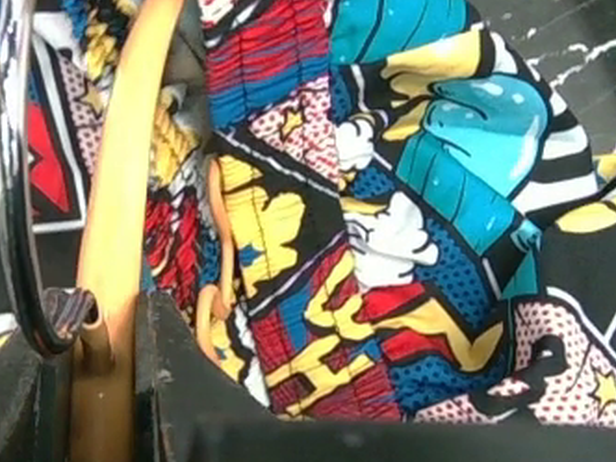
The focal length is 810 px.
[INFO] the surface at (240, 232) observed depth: 11 inches
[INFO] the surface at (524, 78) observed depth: 11 inches
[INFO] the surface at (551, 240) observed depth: 11 inches
